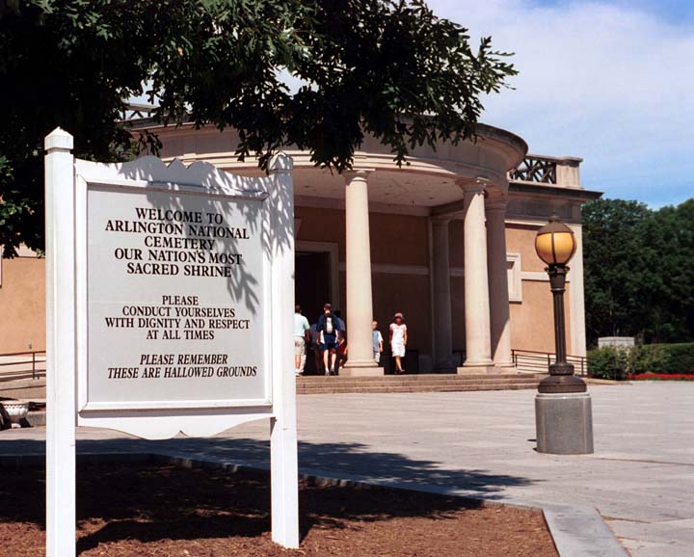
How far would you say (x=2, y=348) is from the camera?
3061 centimetres

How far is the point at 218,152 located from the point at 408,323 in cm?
1251

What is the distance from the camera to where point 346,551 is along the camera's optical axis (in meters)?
6.26

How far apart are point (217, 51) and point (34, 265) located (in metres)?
26.2

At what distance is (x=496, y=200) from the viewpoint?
112ft

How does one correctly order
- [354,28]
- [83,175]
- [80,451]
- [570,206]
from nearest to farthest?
[83,175] → [354,28] → [80,451] → [570,206]

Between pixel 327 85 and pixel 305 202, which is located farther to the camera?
pixel 305 202

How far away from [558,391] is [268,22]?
7.14 m

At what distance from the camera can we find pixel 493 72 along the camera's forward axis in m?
7.31

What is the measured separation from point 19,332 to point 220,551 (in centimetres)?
2658

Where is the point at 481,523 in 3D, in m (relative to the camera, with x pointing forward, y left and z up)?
(7.12, -0.92, -1.68)

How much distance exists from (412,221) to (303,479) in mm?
29720

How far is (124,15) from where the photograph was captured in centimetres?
648

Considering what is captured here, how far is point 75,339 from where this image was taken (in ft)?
18.9

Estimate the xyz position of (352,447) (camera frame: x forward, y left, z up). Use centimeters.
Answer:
(1247, -6, -203)

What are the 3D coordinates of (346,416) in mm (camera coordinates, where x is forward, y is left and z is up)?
(18250, 8, -2424)

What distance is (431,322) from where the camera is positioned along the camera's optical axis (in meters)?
38.8

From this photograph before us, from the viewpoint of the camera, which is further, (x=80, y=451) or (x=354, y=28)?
(x=80, y=451)

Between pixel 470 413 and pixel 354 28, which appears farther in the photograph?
pixel 470 413

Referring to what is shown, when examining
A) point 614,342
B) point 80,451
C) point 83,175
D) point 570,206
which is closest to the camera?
point 83,175

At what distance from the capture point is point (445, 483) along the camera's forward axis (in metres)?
9.12

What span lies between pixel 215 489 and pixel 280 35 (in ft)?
13.6

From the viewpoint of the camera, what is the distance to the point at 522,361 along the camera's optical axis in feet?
135
